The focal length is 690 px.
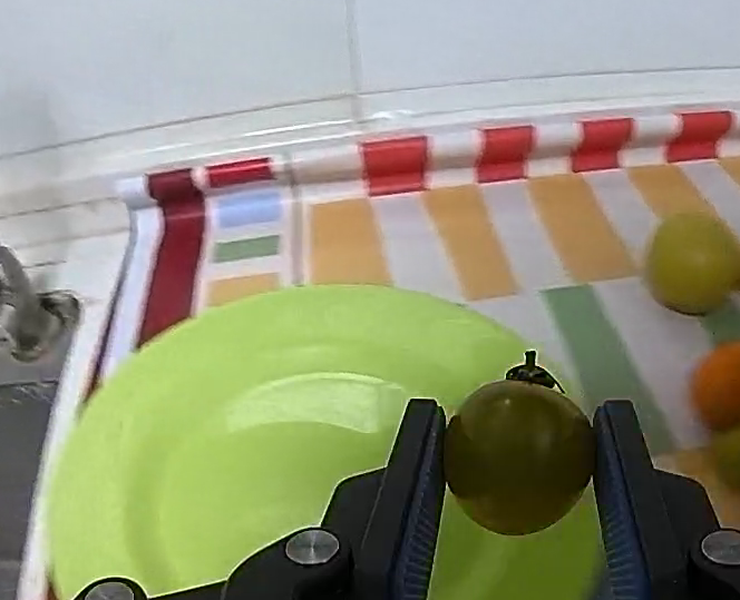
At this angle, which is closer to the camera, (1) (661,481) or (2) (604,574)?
(1) (661,481)

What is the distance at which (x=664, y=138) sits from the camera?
0.416m

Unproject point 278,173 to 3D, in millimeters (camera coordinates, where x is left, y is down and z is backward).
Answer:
(57, -75, -408)

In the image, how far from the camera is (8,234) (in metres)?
0.427

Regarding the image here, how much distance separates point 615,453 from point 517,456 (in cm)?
1.6

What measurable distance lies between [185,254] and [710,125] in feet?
1.152

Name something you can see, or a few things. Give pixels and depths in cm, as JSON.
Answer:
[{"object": "lime-green plate", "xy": [260, 448], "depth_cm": 28.4}, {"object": "dark green fruit", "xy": [518, 455], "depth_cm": 11.0}]

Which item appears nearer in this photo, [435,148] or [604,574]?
[604,574]

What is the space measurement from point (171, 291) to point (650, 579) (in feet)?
1.130

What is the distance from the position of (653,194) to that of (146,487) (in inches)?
13.35

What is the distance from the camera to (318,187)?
42.8cm

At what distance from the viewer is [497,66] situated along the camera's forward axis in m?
0.402

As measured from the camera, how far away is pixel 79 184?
415 mm

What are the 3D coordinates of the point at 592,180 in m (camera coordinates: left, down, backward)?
(-0.143, -0.077, -0.421)

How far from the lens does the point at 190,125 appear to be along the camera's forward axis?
16.21 inches

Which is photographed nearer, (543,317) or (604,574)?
(604,574)

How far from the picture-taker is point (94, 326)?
36.7 centimetres

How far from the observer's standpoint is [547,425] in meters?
0.110
